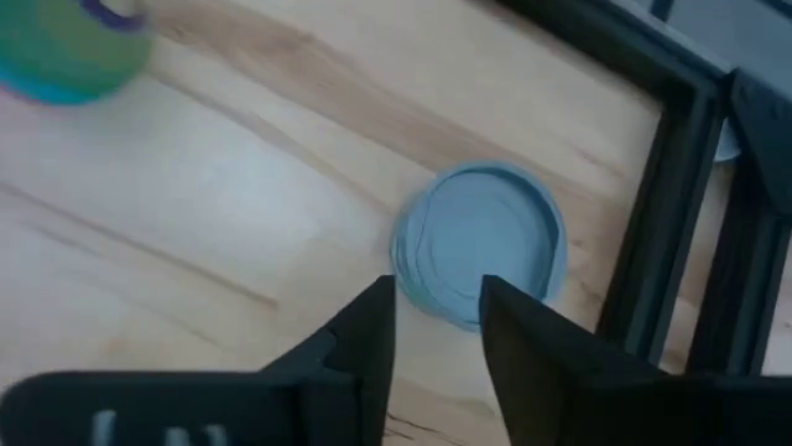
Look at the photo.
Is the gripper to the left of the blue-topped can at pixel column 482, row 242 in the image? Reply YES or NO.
YES
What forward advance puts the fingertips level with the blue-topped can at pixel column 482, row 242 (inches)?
roughly 2.1 inches
